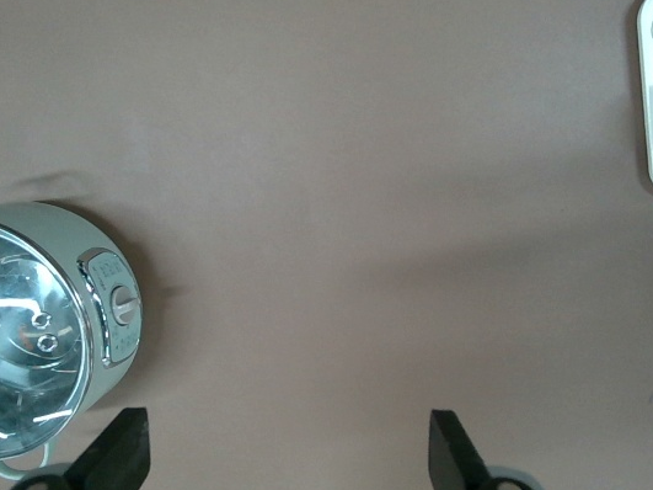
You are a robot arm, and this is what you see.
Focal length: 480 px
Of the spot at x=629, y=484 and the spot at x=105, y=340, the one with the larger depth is the spot at x=629, y=484.
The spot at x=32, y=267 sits 19.1 in from the camera.
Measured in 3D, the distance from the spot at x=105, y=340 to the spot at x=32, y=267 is 4.5 in.
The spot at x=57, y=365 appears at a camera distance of 19.9 in.
